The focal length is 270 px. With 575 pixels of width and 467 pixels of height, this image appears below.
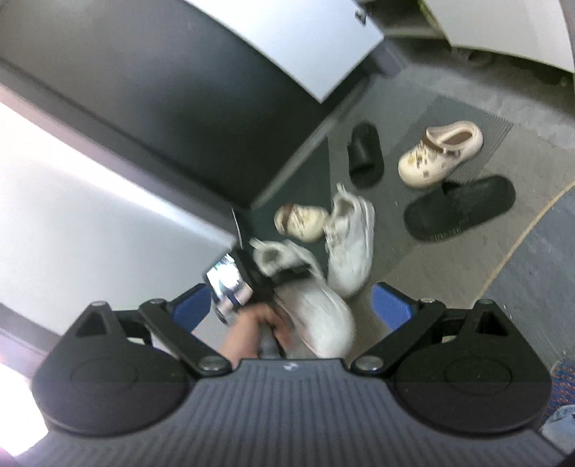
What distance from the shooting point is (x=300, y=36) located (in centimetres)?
75.0

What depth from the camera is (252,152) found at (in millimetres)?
1163

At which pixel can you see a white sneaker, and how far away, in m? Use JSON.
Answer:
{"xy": [350, 244], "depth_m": 0.661}

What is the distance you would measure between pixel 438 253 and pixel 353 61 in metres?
0.741

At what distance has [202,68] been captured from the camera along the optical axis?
89.2 centimetres

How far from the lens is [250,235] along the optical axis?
3.764 feet

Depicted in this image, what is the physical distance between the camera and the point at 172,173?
1025 millimetres

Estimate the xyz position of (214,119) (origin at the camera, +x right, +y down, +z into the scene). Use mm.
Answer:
(-330, -439, 1033)

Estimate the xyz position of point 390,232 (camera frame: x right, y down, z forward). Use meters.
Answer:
(0.255, 0.021, 0.671)

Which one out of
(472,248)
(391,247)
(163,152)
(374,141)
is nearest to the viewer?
(472,248)

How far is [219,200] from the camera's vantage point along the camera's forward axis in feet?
3.791

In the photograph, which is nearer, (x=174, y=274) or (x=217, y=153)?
(x=174, y=274)

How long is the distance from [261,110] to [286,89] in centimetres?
14.0

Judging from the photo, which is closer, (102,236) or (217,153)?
(102,236)

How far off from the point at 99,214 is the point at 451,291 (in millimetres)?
1014

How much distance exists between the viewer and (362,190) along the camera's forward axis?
0.812m

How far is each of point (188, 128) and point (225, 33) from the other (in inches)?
16.96

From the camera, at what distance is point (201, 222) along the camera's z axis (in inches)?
41.99

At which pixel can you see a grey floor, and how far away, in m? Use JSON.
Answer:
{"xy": [449, 272], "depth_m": 0.504}
